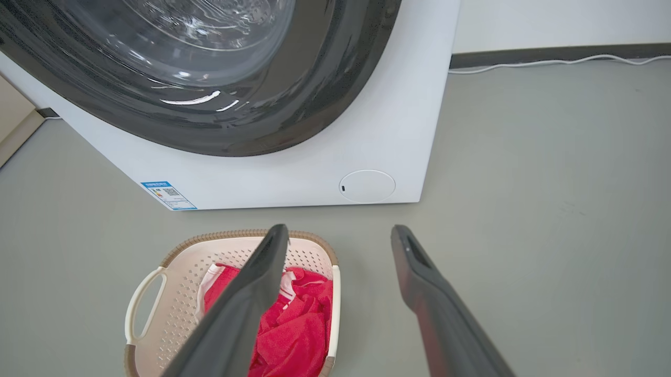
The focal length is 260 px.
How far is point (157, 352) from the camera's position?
0.999 feet

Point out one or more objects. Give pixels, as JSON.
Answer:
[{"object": "basket", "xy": [210, 252]}]

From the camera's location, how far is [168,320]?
1.067 ft
